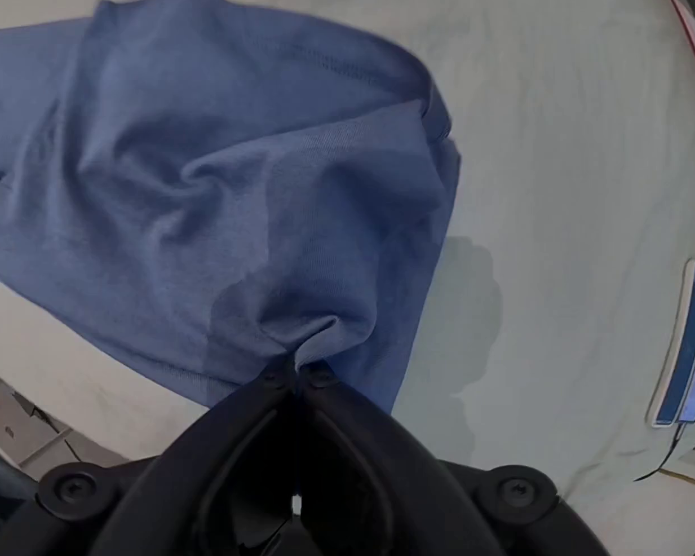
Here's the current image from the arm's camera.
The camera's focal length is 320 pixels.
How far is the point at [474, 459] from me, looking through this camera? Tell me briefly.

Roughly 18.3 cm from the viewpoint.

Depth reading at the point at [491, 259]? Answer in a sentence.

I'd say 16.4 cm.

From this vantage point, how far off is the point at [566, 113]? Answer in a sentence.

The camera is 16.4 cm from the point at [566, 113].

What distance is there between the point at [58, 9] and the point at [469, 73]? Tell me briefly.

30.7 cm

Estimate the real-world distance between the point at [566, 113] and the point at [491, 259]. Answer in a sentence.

I get 11.8 cm.

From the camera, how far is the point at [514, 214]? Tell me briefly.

Estimated at 16.3 cm.

